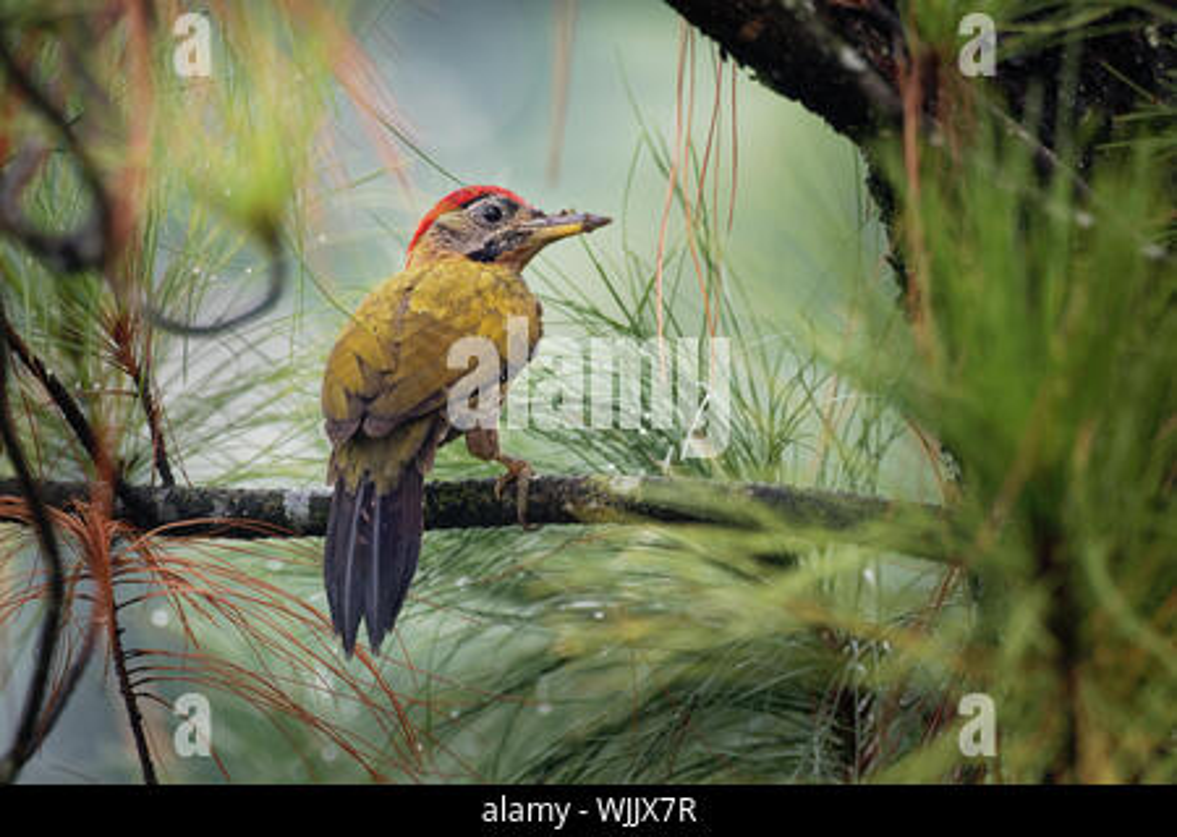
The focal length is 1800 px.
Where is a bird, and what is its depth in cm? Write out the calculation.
Position in the image: (417, 391)
Edge pixels: (333, 626), (500, 187)
Span in the image = √((500 - 333)² + (626 - 187)²) = 470 px
True span ≈ 22.5 cm
Depth = focal length · true span / span in the image = 1800 · 22.5 / 470 = 86.2 cm
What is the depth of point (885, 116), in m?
0.646
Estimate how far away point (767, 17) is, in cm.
64.9
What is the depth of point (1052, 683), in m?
0.575
